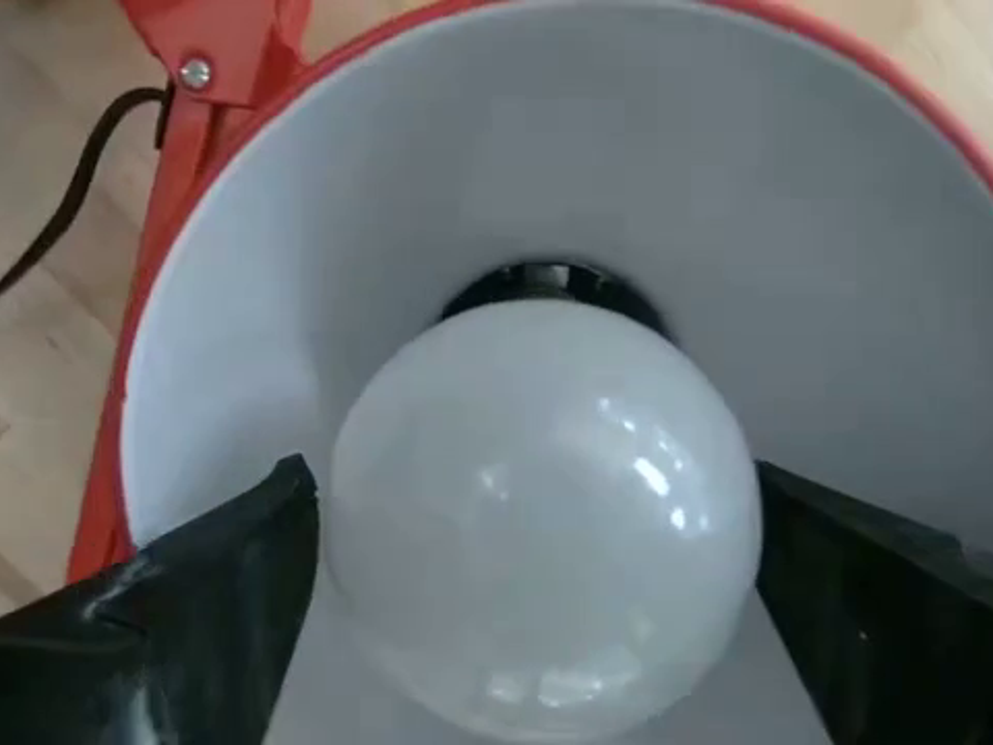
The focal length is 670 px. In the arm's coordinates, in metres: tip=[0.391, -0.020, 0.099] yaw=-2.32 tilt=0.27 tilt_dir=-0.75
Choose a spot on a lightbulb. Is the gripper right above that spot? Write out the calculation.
Lightbulb: pixel (545, 516)
Spot straight below the gripper: (533, 490)
Offset right in the image ≈ -0.001 m
Offset up in the image ≈ 0.004 m
Image right, in the arm's axes = (cos(yaw), sin(yaw)) = (cos(-2.32), sin(-2.32)) = (-0.681, -0.732)
Image up, in the arm's axes = (-sin(yaw), cos(yaw)) = (0.732, -0.681)
Move = offset right * image right + offset up * image up = -0.001 * (-0.681, -0.732) + 0.004 * (0.732, -0.681) = (0.004, -0.002) m
New position = tip + move = (0.391, -0.020) + (0.004, -0.002) = (0.395, -0.022) m
Distance to move = sqrt(0.004^2 + (-0.002)^2) = 0.004 m
Lined up (within 0.02 m)? 0.004 < 0.02, so yes
